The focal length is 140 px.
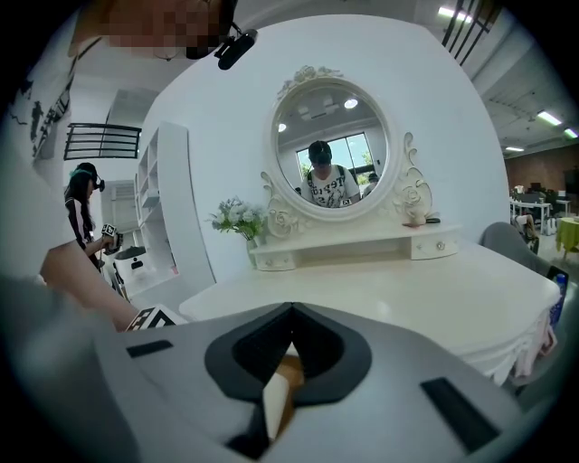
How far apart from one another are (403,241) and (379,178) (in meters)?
0.224

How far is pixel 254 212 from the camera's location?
20.84 inches

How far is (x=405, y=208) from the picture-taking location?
1.197 feet

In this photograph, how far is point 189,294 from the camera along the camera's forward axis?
714 mm

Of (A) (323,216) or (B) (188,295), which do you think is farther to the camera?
(B) (188,295)

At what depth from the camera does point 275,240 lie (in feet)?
1.913

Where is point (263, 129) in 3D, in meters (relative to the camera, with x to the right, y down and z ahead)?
(-0.124, -0.454, 0.509)

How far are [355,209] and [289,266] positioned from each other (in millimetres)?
305

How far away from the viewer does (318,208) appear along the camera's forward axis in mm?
495

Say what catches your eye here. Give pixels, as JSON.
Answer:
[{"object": "round mirror", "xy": [330, 149]}]

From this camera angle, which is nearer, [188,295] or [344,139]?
[344,139]

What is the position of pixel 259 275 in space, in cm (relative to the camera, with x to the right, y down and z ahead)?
(-12.4, 16.0, 49.8)

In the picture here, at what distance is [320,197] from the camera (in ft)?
1.657

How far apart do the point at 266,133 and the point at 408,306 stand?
709mm

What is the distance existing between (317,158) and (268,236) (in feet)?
1.252

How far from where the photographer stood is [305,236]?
535 millimetres

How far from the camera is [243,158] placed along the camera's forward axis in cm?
57.9

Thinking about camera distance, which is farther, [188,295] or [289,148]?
[188,295]
